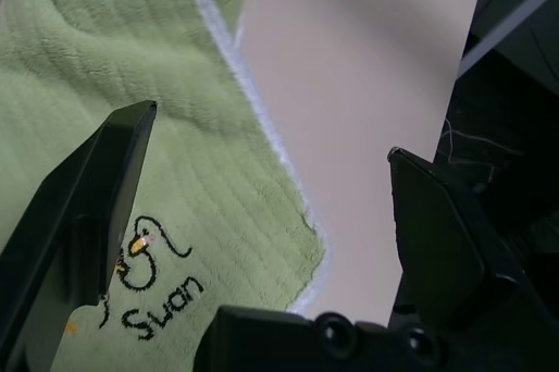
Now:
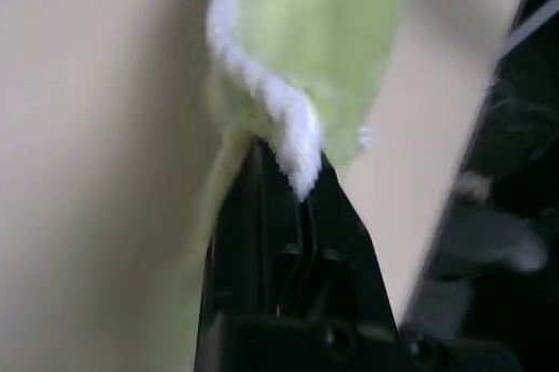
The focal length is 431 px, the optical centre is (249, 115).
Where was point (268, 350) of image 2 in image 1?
on the gripper
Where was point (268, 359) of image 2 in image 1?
on the gripper
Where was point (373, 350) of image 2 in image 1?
on the gripper
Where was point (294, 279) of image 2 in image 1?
on the gripper
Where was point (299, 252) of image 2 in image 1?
on the gripper
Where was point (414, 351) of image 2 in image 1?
on the gripper
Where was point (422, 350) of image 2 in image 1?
on the gripper
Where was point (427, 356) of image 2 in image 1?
on the gripper
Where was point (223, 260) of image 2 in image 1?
on the gripper
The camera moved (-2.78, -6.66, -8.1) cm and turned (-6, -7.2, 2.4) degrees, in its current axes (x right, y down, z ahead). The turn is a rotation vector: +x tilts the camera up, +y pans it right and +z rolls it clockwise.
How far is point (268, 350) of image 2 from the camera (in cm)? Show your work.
Same point in image 1: it moves with the camera, so can't triangulate
Depth by eye: about 5.7 cm
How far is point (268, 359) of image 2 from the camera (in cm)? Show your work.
Same point in image 1: it moves with the camera, so can't triangulate
Depth by eye: about 5.8 cm
